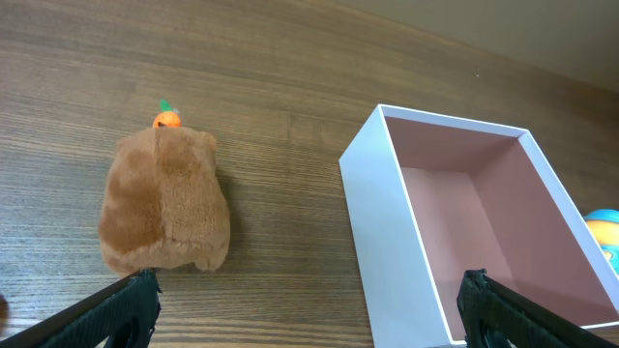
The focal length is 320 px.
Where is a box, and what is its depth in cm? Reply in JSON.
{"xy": [460, 206], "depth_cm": 37.0}
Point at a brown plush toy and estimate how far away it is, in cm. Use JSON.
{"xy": [164, 225], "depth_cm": 18.2}
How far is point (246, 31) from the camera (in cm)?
41.2
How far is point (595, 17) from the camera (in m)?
0.572
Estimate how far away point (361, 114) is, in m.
0.399
